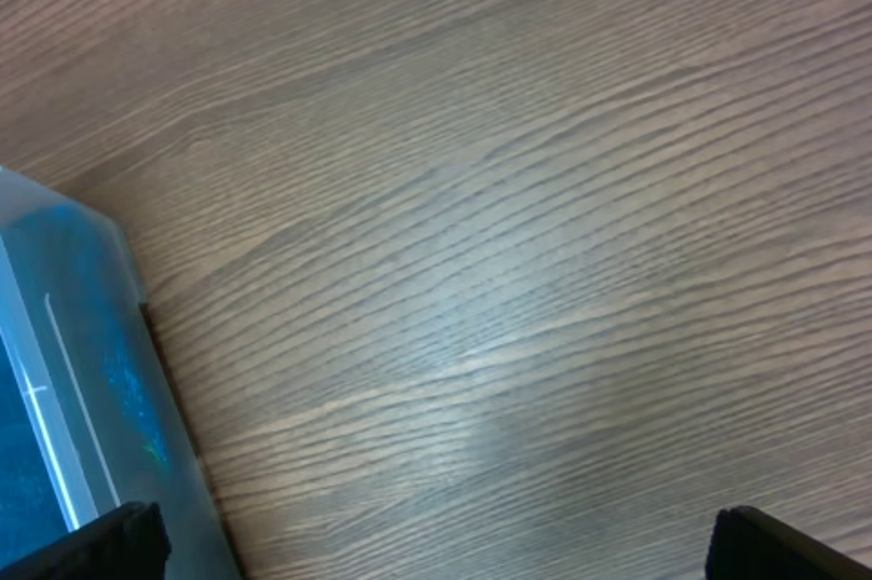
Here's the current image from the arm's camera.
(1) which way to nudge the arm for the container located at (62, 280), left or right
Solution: Confirmed: left.
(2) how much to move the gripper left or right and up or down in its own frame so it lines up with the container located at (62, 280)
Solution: It's 8.2 inches to the left and 1.7 inches down in the gripper's frame.
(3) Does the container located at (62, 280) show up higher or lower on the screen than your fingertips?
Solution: In the frame, the container located at (62, 280) appears higher than the fingertips.
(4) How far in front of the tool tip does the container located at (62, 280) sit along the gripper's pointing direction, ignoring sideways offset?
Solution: 9.1 inches in the pointing direction.
